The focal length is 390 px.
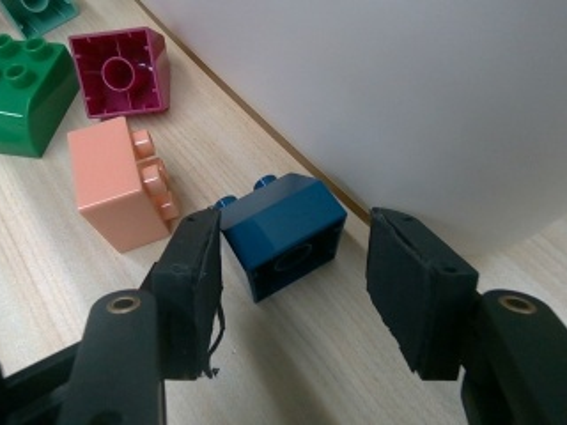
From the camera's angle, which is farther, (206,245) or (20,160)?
(20,160)

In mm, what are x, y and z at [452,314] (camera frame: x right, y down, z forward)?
(30, 18, 69)

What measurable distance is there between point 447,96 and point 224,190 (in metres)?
0.09

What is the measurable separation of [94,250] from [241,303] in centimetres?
5.7

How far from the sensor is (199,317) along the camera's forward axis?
71 millimetres

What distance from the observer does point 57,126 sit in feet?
0.53

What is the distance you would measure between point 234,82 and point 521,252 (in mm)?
117

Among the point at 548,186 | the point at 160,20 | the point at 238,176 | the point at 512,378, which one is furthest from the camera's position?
the point at 160,20

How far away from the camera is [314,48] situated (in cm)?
9.3

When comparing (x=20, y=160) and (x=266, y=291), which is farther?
(x=20, y=160)

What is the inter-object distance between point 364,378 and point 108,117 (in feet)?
0.44

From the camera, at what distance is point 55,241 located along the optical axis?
0.14 metres

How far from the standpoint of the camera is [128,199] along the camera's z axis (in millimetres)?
110

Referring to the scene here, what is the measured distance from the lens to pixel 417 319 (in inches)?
2.89

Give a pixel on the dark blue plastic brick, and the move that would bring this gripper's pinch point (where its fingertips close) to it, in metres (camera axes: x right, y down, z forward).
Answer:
(287, 232), offset (-0.001, -0.001, -0.011)

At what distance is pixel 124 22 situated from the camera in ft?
0.64

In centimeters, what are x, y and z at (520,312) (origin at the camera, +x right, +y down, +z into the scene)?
(3.7, 1.6, 6.3)

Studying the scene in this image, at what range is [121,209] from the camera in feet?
0.37
